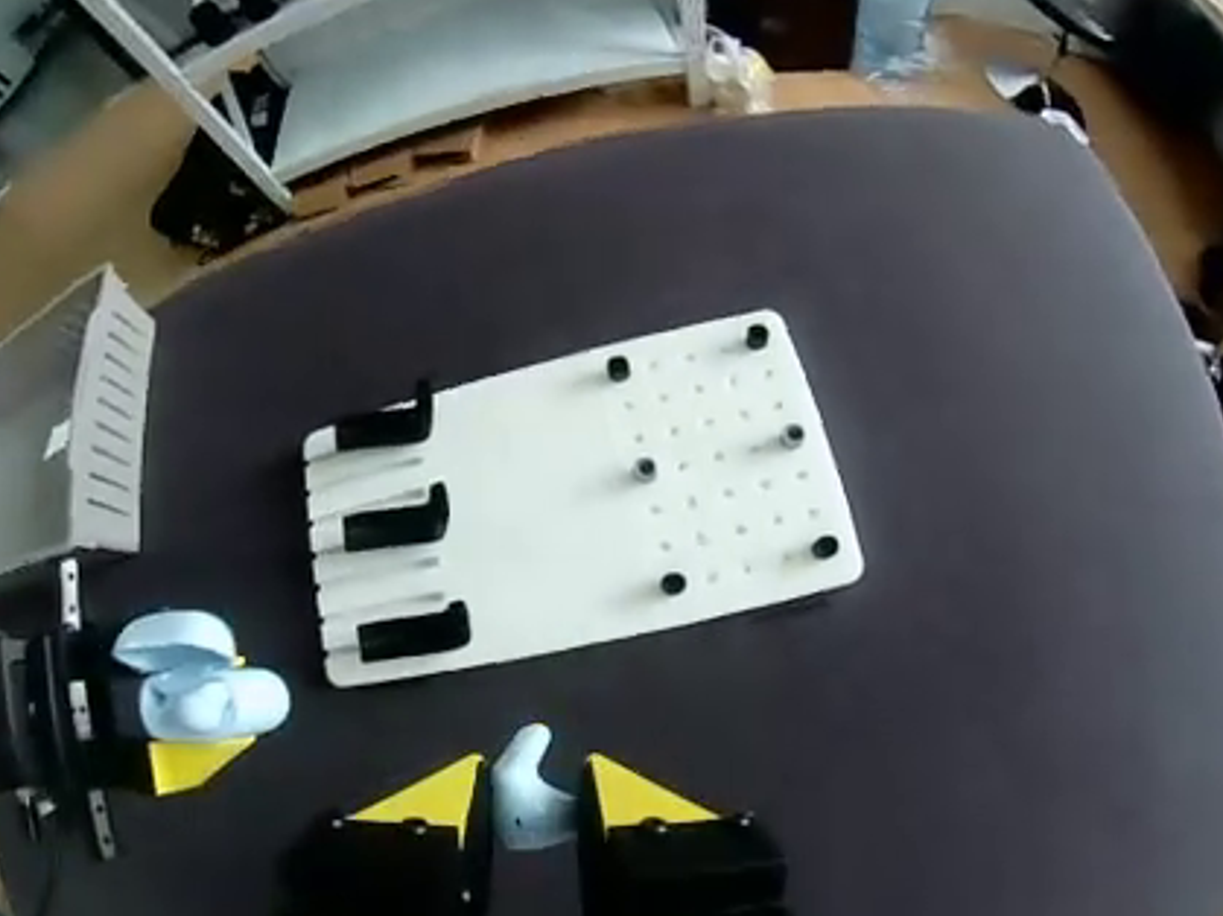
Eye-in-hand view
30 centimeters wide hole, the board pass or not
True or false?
True.
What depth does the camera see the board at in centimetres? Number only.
32.3
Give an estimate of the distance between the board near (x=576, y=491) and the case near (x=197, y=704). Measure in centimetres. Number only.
21.6
